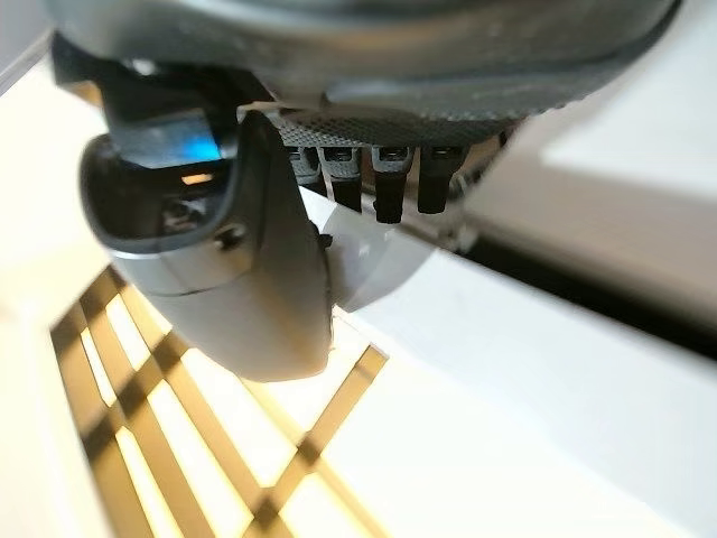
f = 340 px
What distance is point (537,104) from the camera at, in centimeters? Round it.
6 cm.

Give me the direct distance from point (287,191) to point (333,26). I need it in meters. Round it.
0.03 m.

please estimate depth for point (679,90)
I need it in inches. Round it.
5 in.

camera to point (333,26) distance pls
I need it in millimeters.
43 mm.

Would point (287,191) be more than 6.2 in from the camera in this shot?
No.

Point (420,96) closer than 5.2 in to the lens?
Yes.

